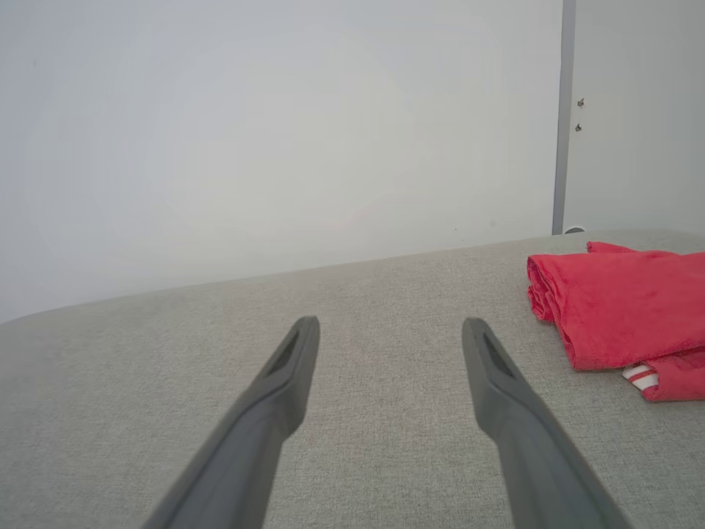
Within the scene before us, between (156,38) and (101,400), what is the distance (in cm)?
47.9

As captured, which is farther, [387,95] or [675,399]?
[387,95]

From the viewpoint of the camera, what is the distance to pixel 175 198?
0.636m

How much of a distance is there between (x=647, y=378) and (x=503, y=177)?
0.416 meters

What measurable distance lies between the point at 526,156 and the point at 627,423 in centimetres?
45.0

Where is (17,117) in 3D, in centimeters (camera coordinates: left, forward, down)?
(52.3, 58.6, -23.1)

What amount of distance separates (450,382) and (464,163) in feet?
1.343

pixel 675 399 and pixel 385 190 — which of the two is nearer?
pixel 675 399

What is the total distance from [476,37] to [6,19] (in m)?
0.662

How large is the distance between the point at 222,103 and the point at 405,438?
1.759ft

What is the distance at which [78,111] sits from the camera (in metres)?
0.575

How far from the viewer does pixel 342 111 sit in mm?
554

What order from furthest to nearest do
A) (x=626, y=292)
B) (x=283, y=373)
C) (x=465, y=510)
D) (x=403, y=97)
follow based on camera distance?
(x=403, y=97)
(x=626, y=292)
(x=465, y=510)
(x=283, y=373)

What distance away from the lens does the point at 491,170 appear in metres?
0.567

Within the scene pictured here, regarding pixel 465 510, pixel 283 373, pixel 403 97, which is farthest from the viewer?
pixel 403 97

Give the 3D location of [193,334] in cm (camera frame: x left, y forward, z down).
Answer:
(17.0, 40.2, 7.5)

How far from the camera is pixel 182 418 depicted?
0.978 ft

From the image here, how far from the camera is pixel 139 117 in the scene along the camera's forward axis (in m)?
0.577

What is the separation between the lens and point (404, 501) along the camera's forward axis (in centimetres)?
20.3

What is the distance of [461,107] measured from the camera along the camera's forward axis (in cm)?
52.9

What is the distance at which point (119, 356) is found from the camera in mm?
400

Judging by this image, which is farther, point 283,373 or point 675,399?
point 675,399

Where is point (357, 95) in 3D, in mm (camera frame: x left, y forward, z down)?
(-7, 541, -252)
